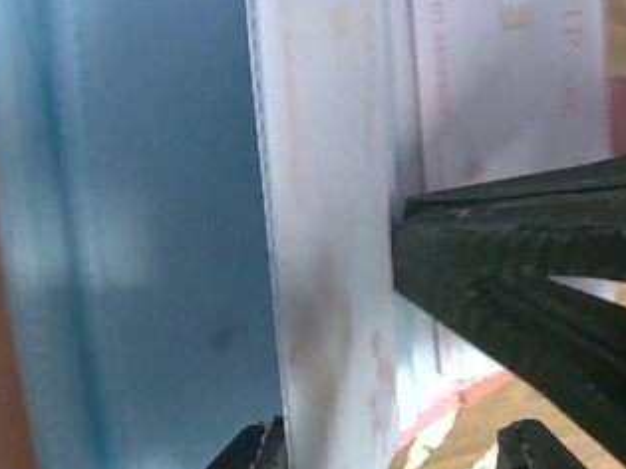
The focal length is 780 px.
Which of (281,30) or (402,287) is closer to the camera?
(281,30)

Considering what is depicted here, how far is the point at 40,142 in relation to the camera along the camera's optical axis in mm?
92

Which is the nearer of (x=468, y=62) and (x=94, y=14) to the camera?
(x=94, y=14)

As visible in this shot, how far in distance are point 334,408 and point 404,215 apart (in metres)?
0.04

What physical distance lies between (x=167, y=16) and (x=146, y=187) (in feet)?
0.07

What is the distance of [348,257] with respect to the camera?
0.367 ft

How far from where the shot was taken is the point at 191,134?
10.5cm

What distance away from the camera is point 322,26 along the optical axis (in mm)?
100

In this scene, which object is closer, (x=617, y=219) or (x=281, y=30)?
(x=281, y=30)

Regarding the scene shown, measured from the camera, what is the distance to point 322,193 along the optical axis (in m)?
0.10

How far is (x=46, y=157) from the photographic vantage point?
9.3 centimetres

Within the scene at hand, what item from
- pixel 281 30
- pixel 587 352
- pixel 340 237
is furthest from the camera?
pixel 587 352

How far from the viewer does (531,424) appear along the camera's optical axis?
90mm

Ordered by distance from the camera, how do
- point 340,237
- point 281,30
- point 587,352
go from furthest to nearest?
1. point 587,352
2. point 340,237
3. point 281,30

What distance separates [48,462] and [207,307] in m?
0.03

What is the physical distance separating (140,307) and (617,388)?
0.08 metres

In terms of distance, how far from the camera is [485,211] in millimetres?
131

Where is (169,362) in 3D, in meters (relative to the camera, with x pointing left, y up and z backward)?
(0.019, -0.017, -0.107)

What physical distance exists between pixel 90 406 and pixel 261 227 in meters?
0.03

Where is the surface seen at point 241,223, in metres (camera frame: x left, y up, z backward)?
(0.010, 0.002, -0.112)

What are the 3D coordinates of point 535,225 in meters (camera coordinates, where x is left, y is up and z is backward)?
(-0.035, 0.001, -0.121)

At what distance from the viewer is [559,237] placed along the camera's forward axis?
0.12m

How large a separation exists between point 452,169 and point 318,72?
0.05m
